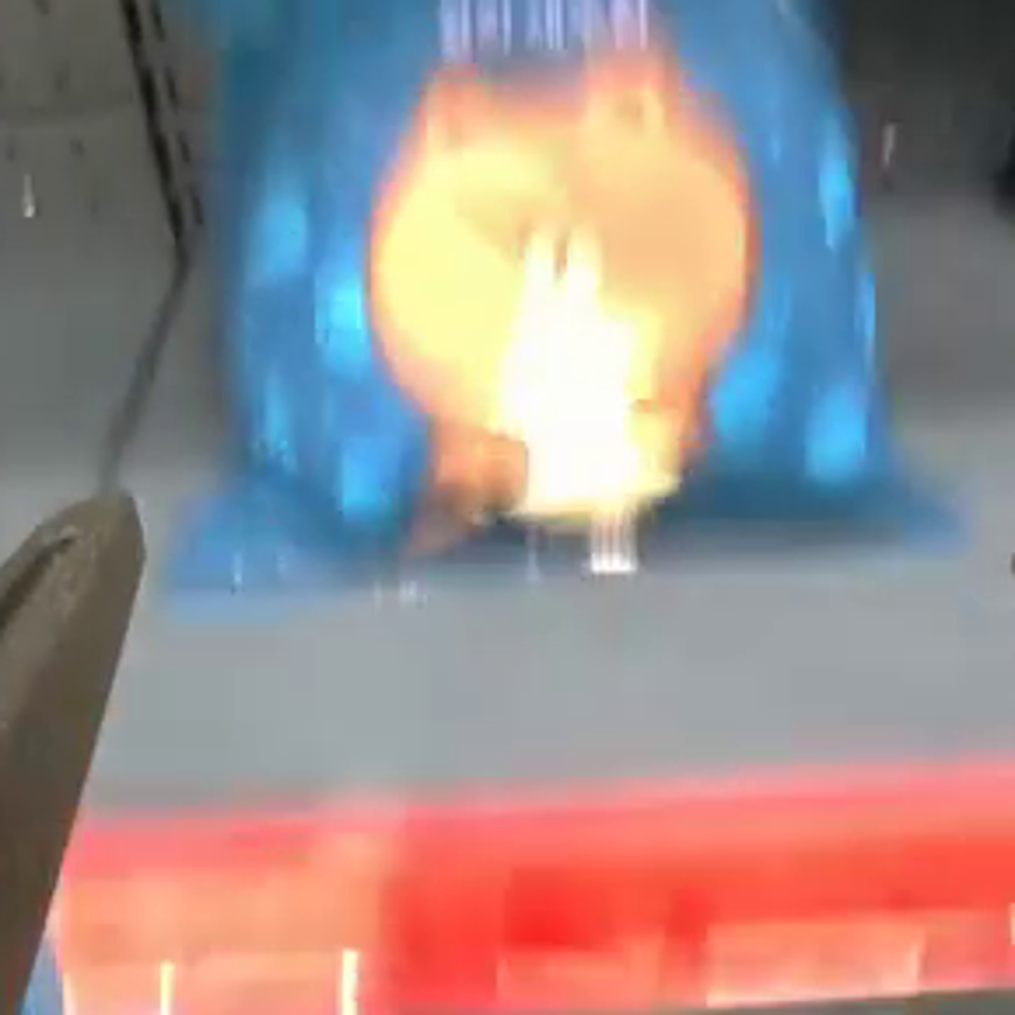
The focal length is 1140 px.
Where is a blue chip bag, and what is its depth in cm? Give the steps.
Location: (547, 285)
Opposite edges: (222, 262), (866, 262)
Size in the image = 866 − 222 = 644 px
Actual size ≈ 15.4 cm
Depth = focal length × actual size ÷ size in the image = 1140 × 15.4 ÷ 644 = 27.3 cm
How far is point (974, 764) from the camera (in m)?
0.252
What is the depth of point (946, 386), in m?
0.365
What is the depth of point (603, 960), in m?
0.249
